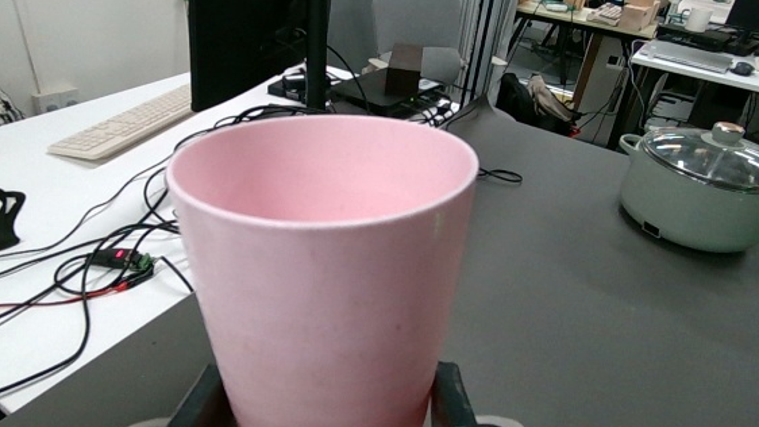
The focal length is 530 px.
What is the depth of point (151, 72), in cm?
250.5
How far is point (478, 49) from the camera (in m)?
1.277
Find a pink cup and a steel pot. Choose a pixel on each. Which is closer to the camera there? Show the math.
Pink cup: at (336, 380), depth: about 10.8 cm
Steel pot: at (708, 191), depth: about 82.2 cm
Depths: 10.8 < 82.2
Answer: pink cup
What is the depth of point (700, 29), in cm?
218.9
